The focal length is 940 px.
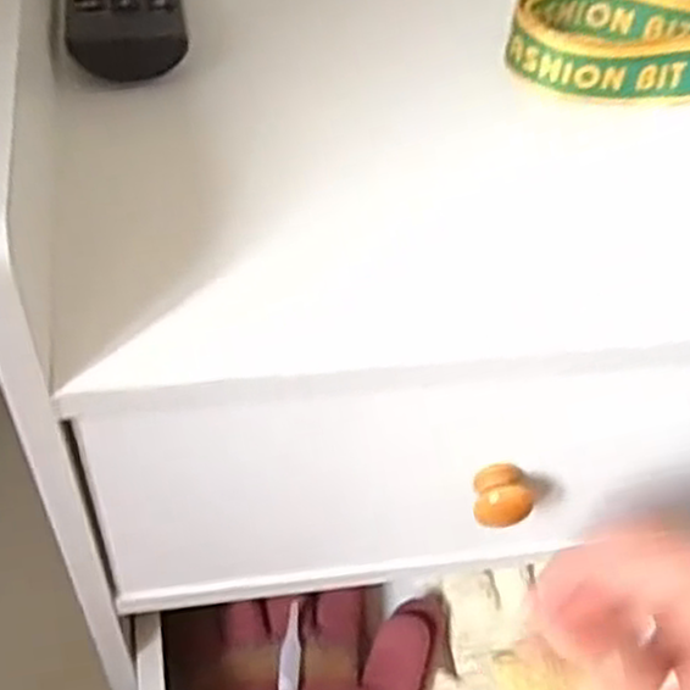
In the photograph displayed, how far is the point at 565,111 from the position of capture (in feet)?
1.335

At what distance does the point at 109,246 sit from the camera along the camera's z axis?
325mm

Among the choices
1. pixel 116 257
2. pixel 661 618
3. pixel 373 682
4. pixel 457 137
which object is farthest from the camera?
pixel 373 682

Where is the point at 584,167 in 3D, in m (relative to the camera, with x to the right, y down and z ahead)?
(0.096, -0.071, 0.387)

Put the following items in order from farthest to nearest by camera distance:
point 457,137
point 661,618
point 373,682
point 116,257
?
point 373,682, point 457,137, point 116,257, point 661,618

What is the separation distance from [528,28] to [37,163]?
7.59 inches

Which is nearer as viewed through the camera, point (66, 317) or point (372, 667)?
point (66, 317)

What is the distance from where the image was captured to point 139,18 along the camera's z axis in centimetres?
35.8

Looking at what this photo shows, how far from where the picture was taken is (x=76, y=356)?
0.945 feet

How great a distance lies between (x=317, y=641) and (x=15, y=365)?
0.897 feet

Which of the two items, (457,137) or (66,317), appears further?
(457,137)

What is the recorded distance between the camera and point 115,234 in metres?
0.330

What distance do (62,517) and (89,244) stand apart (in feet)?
0.312

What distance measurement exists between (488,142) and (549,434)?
0.125 m

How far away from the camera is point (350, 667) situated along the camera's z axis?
470mm

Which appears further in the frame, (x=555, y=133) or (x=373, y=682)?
(x=373, y=682)

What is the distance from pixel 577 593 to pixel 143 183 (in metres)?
0.214

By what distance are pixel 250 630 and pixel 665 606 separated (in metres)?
0.246

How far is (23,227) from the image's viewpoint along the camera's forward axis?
0.309m

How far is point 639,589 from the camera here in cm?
29.3

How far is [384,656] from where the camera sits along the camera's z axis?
1.524ft

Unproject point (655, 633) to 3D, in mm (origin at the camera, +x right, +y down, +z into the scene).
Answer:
(96, 90, 286)

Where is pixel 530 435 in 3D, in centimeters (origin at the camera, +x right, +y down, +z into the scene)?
(7.4, 3.7, 37.2)
